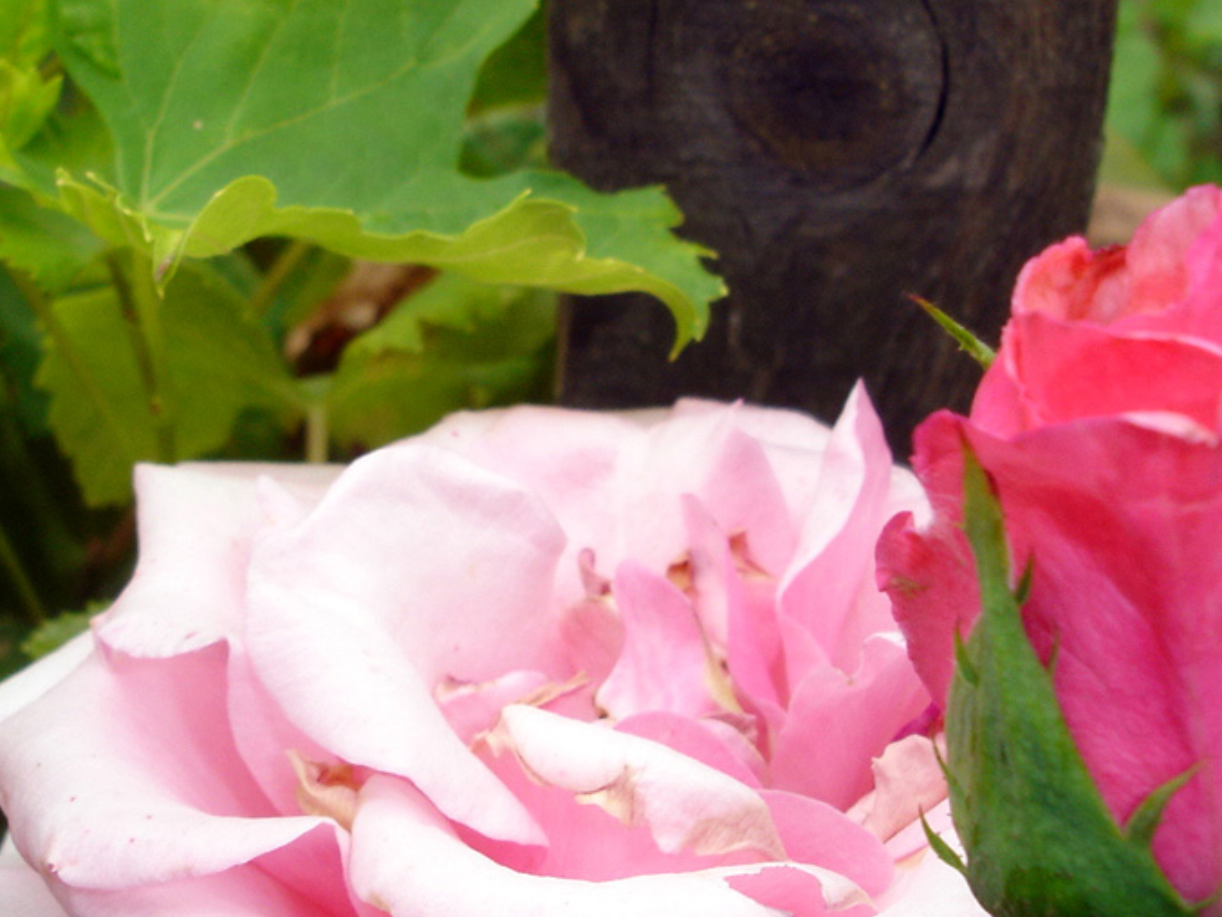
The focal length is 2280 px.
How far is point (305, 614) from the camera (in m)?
0.197
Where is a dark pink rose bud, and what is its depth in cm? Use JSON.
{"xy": [1192, 591], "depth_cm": 14.7}
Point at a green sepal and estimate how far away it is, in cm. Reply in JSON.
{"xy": [1046, 798], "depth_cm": 14.9}
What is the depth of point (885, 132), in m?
0.286
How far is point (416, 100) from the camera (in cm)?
29.4
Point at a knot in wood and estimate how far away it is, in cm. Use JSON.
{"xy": [838, 74], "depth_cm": 28.4}
